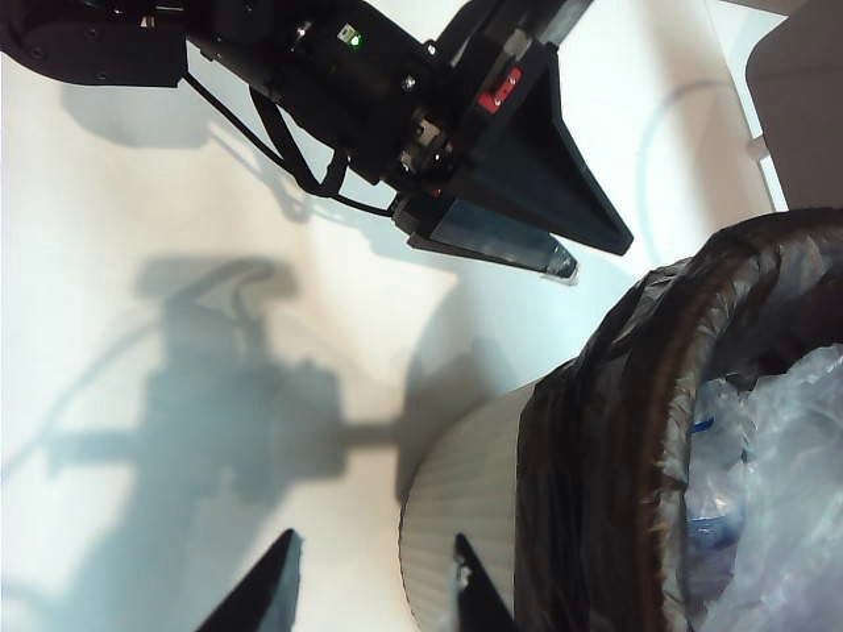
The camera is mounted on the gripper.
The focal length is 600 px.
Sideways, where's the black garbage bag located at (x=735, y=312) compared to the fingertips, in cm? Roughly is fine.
10 centimeters right.
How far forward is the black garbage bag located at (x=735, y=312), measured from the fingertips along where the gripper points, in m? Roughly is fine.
0.10 meters.
